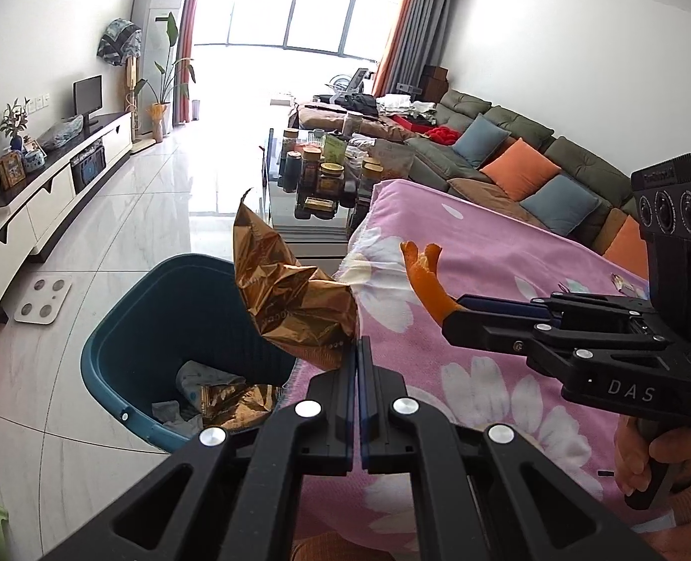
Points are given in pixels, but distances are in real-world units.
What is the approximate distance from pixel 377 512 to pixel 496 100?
3127mm

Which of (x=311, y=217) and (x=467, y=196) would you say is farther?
(x=467, y=196)

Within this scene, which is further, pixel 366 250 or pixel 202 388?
pixel 202 388

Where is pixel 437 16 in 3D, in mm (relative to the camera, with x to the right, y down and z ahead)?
(1087, -3171, 2551)

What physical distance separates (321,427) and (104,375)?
250mm

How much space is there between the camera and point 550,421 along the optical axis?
0.176 meters

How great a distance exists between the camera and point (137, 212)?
1480mm

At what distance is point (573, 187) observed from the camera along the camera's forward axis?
1325 millimetres

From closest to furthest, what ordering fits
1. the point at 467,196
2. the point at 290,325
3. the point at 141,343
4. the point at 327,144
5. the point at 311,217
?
the point at 290,325, the point at 141,343, the point at 311,217, the point at 327,144, the point at 467,196

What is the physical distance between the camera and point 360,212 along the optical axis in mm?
1079

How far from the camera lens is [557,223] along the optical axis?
1.361m

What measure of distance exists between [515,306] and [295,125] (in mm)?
1543

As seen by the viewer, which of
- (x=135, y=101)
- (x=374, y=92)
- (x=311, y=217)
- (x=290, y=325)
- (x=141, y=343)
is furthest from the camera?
(x=374, y=92)

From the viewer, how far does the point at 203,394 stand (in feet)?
1.108

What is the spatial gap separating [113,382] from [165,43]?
325.1cm

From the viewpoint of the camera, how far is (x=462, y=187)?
1.596 meters

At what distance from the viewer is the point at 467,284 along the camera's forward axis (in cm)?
28.4

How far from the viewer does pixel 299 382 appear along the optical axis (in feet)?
0.593

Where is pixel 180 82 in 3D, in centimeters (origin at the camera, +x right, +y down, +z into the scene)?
(-178.9, -208.9, 242.0)

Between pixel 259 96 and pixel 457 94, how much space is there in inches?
111.79

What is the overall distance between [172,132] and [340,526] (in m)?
3.592

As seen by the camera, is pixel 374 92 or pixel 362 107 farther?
pixel 374 92

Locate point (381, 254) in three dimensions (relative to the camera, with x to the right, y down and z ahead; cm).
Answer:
(3.3, -2.4, 28.2)
